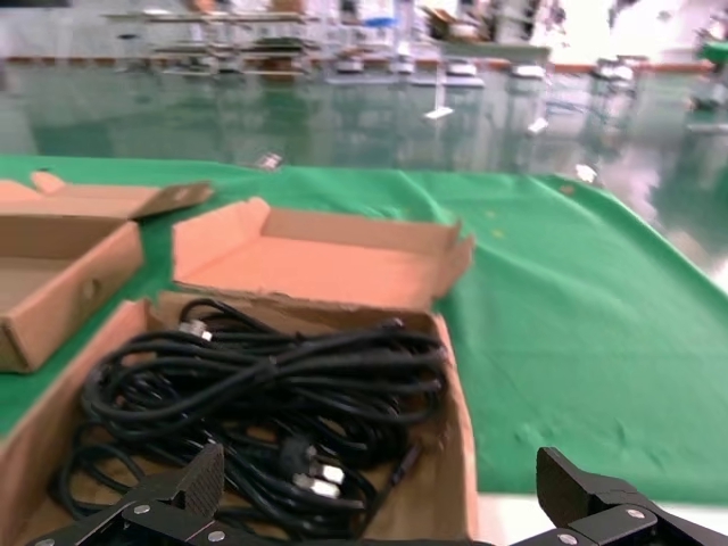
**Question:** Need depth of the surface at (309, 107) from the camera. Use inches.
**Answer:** approximately 150.7in

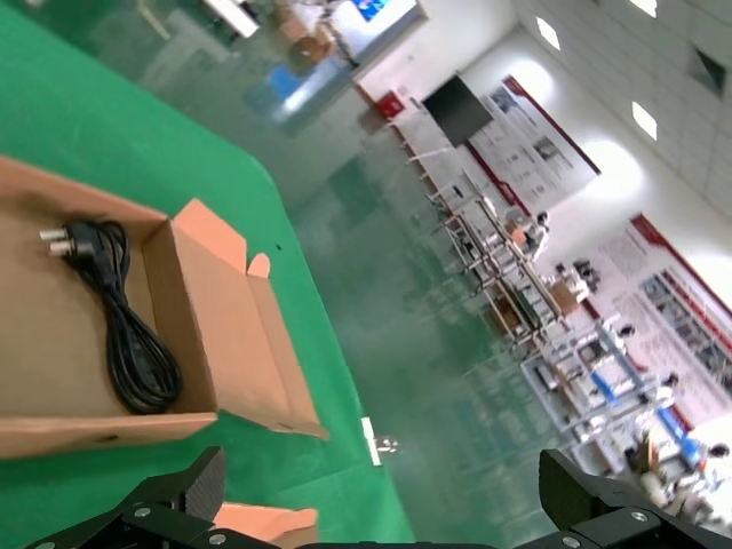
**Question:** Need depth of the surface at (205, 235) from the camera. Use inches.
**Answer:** approximately 22.6in

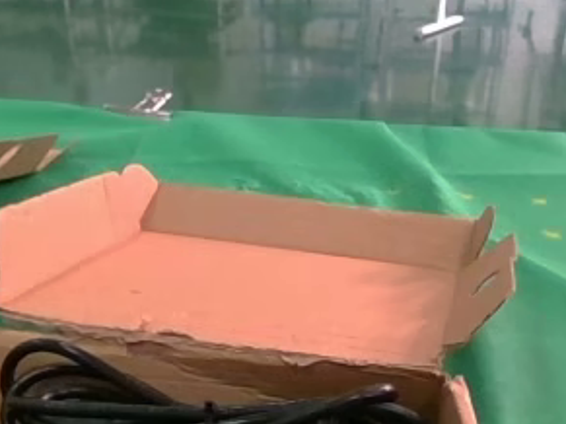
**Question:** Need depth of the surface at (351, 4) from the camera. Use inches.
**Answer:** approximately 159.1in

